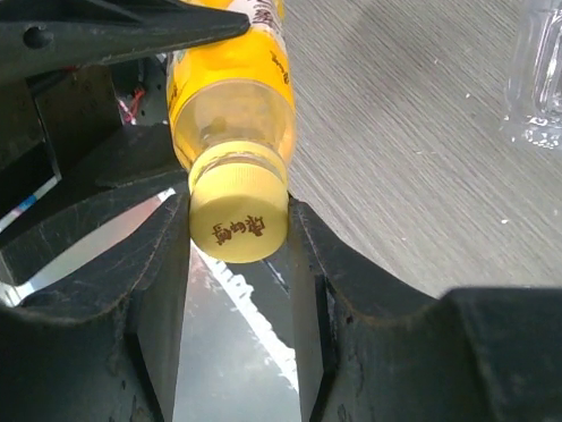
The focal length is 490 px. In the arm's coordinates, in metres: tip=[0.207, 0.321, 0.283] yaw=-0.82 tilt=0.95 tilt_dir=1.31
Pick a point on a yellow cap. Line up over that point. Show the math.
Yellow cap: pixel (238, 213)
Going straight down, the gripper lands at: (238, 206)
Error right in the image ~ 0.008 m
Error up in the image ~ 0.001 m
Image right, in the arm's axes = (cos(yaw), sin(yaw)) = (cos(-0.82), sin(-0.82)) = (0.682, -0.731)
Image up, in the arm's axes = (-sin(yaw), cos(yaw)) = (0.731, 0.682)
Move = error right * image right + error up * image up = 0.008 * (0.682, -0.731) + 0.001 * (0.731, 0.682) = (0.006, -0.005) m
New position = tip + move = (0.207, 0.321) + (0.006, -0.005) = (0.213, 0.316) m
Length of the move = sqrt(0.006**2 + (-0.005)**2) = 0.008 m
Lined up already (within 0.02 m)? 0.008 < 0.02, so yes
